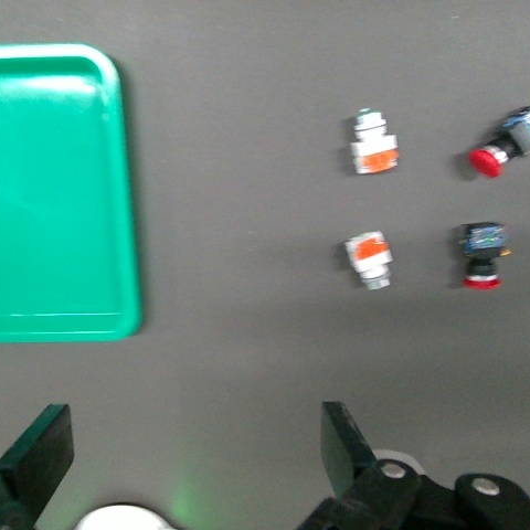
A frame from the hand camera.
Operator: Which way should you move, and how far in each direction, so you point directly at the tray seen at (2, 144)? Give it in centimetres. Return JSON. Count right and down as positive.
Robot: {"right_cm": -24.3, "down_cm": -17.6}
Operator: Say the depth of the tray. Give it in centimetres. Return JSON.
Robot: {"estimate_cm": 48.3}
